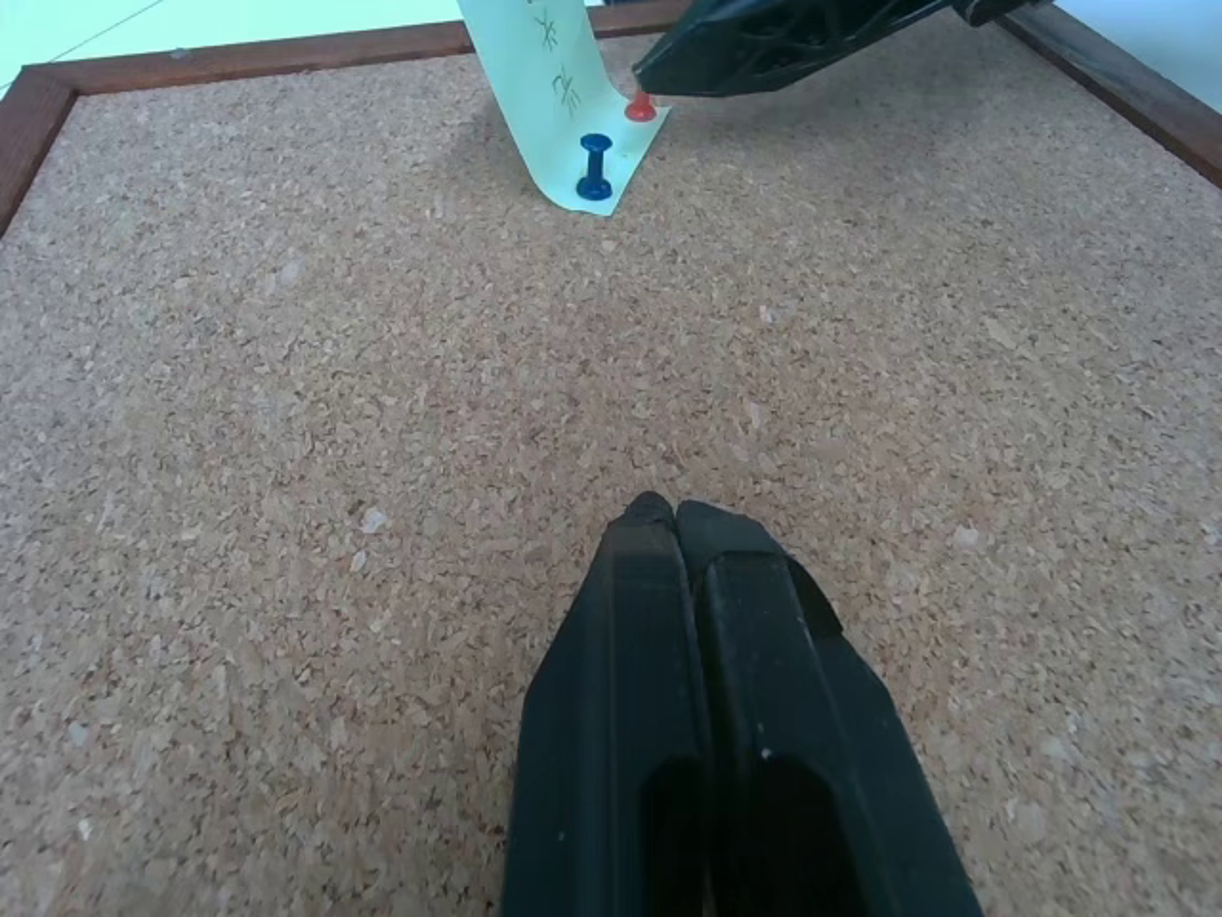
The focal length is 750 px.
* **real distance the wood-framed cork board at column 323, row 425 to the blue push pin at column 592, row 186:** 0.08 meters.
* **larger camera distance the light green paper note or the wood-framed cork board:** The light green paper note.
